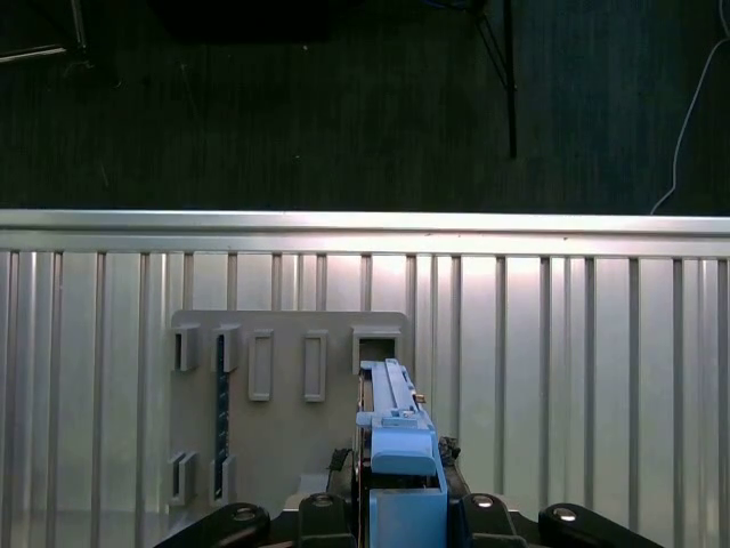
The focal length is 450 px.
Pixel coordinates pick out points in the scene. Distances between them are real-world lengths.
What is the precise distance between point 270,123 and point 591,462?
3.672 ft

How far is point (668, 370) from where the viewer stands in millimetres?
397

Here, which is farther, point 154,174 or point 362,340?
point 154,174

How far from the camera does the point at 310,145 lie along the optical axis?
4.029 ft

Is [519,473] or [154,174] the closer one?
[519,473]

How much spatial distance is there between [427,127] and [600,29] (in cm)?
56.9

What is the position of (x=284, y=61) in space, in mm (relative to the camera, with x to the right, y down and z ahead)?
(-222, -601, 1236)

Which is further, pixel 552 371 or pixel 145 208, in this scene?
pixel 145 208

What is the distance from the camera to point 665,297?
39.9 centimetres

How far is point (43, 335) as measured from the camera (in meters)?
0.40

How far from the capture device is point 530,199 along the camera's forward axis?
1.23 metres

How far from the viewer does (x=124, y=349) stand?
39.9cm

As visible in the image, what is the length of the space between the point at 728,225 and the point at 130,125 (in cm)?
133.7

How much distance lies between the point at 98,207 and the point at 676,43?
1.68m

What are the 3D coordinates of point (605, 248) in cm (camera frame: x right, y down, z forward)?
(21.5, -2.8, 40.1)

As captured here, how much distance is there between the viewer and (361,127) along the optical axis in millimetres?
1229

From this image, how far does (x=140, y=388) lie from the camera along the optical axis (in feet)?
1.31

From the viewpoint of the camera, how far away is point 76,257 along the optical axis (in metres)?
0.40

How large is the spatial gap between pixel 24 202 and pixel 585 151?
1554mm

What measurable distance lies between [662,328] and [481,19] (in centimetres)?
107.6

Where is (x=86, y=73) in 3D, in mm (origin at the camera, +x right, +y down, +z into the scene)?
(-775, -570, 1237)
